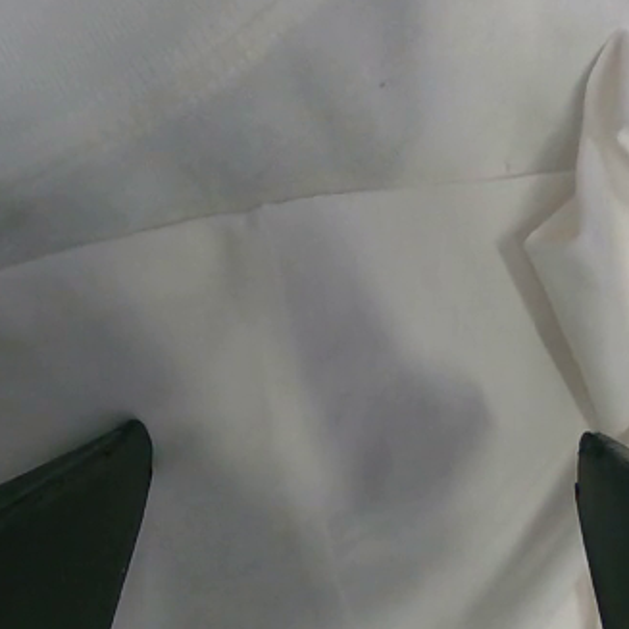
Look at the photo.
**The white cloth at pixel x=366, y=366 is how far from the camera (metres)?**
about 0.17 m

